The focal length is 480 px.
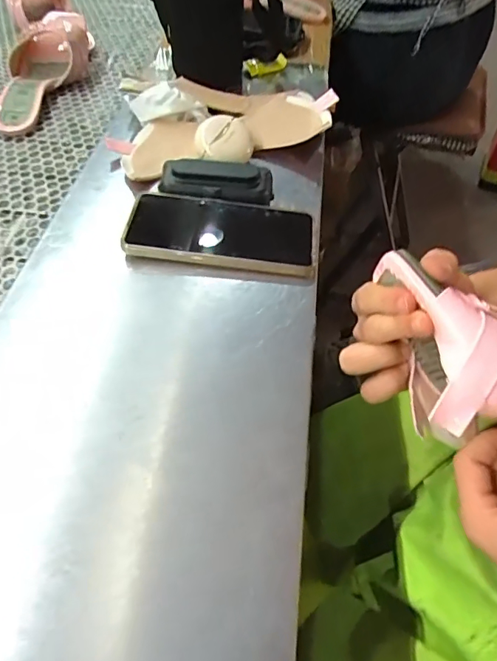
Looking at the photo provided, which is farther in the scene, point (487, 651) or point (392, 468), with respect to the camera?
point (392, 468)

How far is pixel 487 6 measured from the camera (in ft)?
2.782

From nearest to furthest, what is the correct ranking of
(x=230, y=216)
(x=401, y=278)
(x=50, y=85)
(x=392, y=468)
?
(x=401, y=278) < (x=230, y=216) < (x=392, y=468) < (x=50, y=85)

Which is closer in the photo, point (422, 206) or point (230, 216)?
point (230, 216)

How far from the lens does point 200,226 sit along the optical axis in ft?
1.448

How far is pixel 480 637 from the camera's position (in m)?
0.339

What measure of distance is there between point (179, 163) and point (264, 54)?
317 mm

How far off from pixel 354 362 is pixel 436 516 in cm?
14.9

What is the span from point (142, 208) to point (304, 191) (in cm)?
16.9

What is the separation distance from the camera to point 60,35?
1.985 ft

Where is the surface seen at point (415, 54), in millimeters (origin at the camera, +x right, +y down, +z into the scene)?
(284, -471, 807)

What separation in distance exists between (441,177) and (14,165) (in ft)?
5.406

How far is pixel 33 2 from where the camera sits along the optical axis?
71.5 centimetres

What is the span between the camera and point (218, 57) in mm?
660

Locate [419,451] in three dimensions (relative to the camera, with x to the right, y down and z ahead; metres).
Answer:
(0.165, 0.117, 0.465)

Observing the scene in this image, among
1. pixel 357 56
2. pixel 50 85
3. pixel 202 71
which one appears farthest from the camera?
pixel 357 56

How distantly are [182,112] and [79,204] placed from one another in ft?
0.526

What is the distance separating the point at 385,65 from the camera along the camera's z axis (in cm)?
79.7

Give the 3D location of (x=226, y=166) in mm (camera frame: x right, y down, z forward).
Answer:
(-21, -159, 458)

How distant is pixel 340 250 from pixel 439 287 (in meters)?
1.272

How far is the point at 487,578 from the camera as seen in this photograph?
331 mm

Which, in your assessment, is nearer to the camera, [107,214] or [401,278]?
[401,278]

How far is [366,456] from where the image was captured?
0.509 metres
